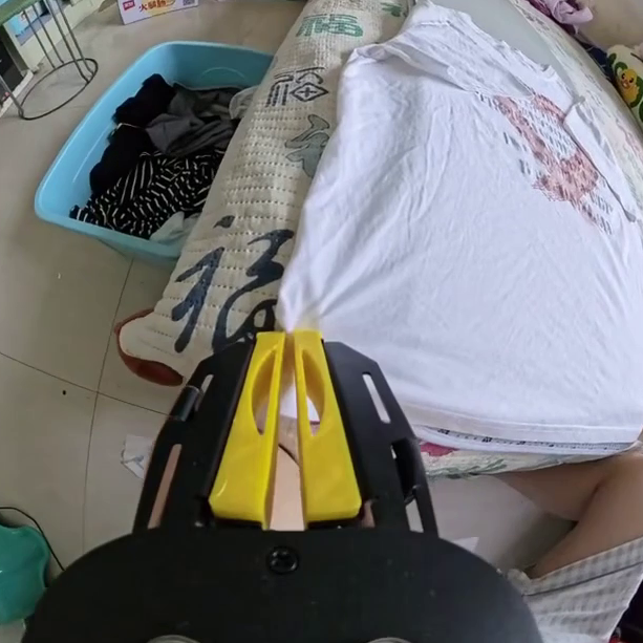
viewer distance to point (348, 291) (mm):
183
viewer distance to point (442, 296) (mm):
193
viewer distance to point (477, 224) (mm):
212
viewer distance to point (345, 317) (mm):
179
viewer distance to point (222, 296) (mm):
178
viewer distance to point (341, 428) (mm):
79
